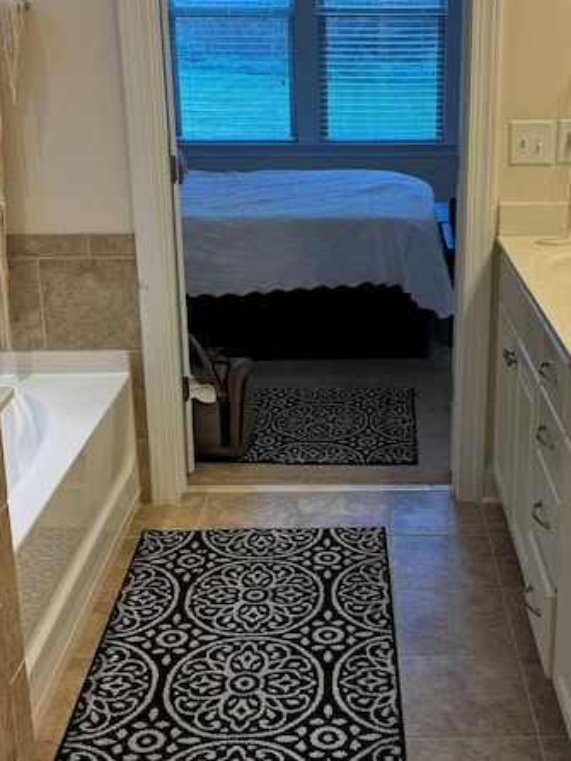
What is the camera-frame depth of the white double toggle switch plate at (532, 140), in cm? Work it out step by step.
Edge pixels: (508, 143), (556, 143)
True size parallel to the image plane ≈ 14.3 cm
Apparent size = 556 − 508 = 48 px
Focal length ≈ 970 px
Distance from the camera = focal length × true size / apparent size = 970 × 14.3 / 48 = 289.0 cm
